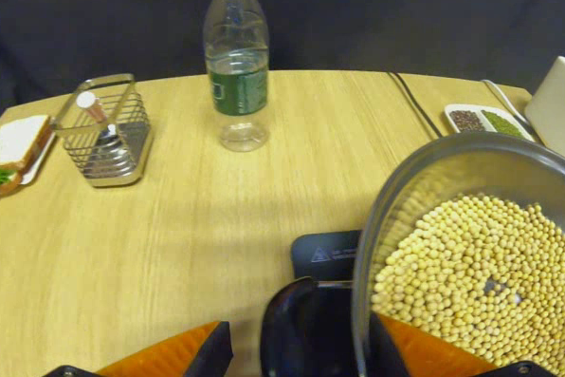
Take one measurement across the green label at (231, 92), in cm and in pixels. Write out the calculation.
True size ≈ 5.0 cm
Edges: (212, 94), (266, 91)
Apparent size = √((266 − 212)² + (94 − 91)²) = 54 px
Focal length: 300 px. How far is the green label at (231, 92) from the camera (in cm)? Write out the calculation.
Distance = focal length × true size ÷ apparent size = 300 × 5.0 ÷ 54 = 27.8 cm
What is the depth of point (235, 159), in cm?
32.0
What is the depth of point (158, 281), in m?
0.223
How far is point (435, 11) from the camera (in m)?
0.375
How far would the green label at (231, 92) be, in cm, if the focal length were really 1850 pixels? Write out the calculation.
Distance = focal length × true size ÷ apparent size = 1850 × 5.0 ÷ 54 = 171.3 cm
